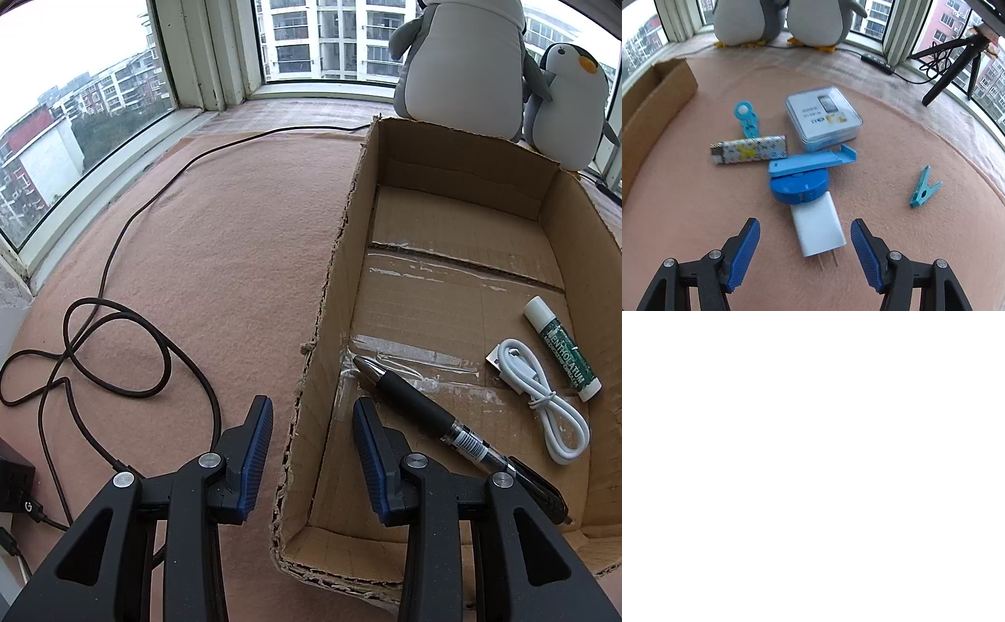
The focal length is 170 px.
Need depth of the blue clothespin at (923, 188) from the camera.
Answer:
About 155 millimeters.
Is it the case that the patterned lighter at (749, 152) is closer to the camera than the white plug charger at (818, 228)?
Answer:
No.
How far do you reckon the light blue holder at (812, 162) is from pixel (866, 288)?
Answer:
About 130 millimeters.
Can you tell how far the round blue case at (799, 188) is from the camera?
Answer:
About 125 millimeters.
